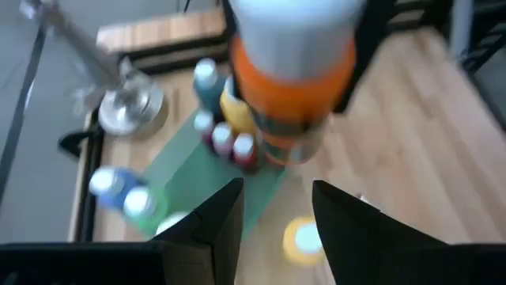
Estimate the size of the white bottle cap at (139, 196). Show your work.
Actual size ~ 3.2 cm
Edges: (139, 186), (139, 216)
Apparent size = 216 - 186 = 30 px
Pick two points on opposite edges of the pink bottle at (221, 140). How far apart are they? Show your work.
Actual size ~ 2.9 cm
Edges: (213, 140), (232, 140)
Apparent size = 232 - 213 = 19 px
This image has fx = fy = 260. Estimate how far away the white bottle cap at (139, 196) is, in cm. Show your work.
Depth = focal length * actual size / apparent size = 260 * 3.2 / 30 = 27.7 cm
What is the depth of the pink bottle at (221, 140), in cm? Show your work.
Depth = focal length * actual size / apparent size = 260 * 2.9 / 19 = 39.7 cm
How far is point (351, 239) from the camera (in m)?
0.072
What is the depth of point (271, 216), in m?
0.417
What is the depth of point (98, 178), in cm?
28.4
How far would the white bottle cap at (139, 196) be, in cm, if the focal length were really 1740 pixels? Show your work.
Depth = focal length * actual size / apparent size = 1740 * 3.2 / 30 = 185.6 cm
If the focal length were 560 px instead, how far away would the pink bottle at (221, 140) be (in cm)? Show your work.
Depth = focal length * actual size / apparent size = 560 * 2.9 / 19 = 85.5 cm
